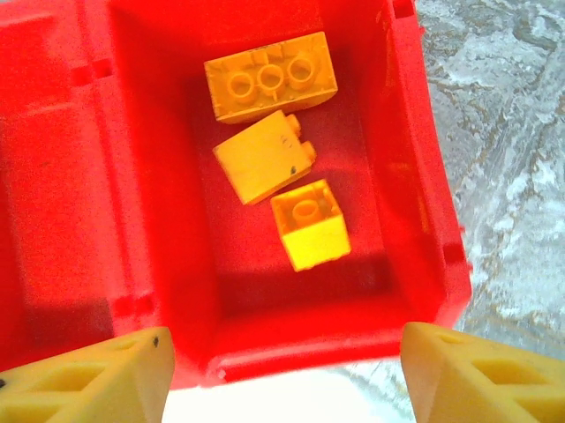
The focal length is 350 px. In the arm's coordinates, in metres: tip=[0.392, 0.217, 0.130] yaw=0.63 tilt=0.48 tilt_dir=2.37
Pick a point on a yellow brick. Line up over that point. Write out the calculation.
Yellow brick: pixel (266, 158)
Where the gripper would land: (302, 279)
Offset right in the picture ≈ -0.015 m
Offset up in the picture ≈ 0.064 m
Picture right, in the arm's axes = (cos(yaw), sin(yaw)) = (cos(0.63), sin(0.63)) = (0.808, 0.589)
Picture up, in the arm's axes = (-sin(yaw), cos(yaw)) = (-0.589, 0.808)
Move = offset right × picture right + offset up × picture up = -0.015 × (0.808, 0.589) + 0.064 × (-0.589, 0.808) = (-0.050, 0.043) m
Goal = tip + move = (0.392, 0.217) + (-0.050, 0.043) = (0.342, 0.260) m
Distance to move = √((-0.050)² + 0.043²) = 0.066 m
Lined up already (within 0.02 m)? 0.066 ≥ 0.02, so no
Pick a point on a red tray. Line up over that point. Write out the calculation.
Red tray: pixel (128, 233)
Where the gripper would land: (302, 279)
Offset right in the picture ≈ -0.060 m
Offset up in the picture ≈ 0.029 m
Picture right, in the arm's axes = (cos(yaw), sin(yaw)) = (cos(0.63), sin(0.63)) = (0.808, 0.589)
Picture up, in the arm's axes = (-sin(yaw), cos(yaw)) = (-0.589, 0.808)
Move = offset right × picture right + offset up × picture up = -0.060 × (0.808, 0.589) + 0.029 × (-0.589, 0.808) = (-0.066, -0.012) m
Goal = tip + move = (0.392, 0.217) + (-0.066, -0.012) = (0.326, 0.205) m
Distance to move = √((-0.066)² + (-0.012)²) = 0.067 m
Lined up already (within 0.02 m)? 0.067 ≥ 0.02, so no
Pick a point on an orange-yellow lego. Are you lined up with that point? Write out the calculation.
Orange-yellow lego: pixel (287, 77)
Where the gripper would land: (302, 279)
Offset right in the picture ≈ -0.005 m
Offset up in the picture ≈ 0.107 m
Picture right, in the arm's axes = (cos(yaw), sin(yaw)) = (cos(0.63), sin(0.63)) = (0.808, 0.589)
Picture up, in the arm's axes = (-sin(yaw), cos(yaw)) = (-0.589, 0.808)
Move = offset right × picture right + offset up × picture up = -0.005 × (0.808, 0.589) + 0.107 × (-0.589, 0.808) = (-0.067, 0.084) m
Goal = tip + move = (0.392, 0.217) + (-0.067, 0.084) = (0.325, 0.301) m
Distance to move = √((-0.067)² + 0.084²) = 0.107 m
Lined up (within 0.02 m)? 0.107 ≥ 0.02, so no
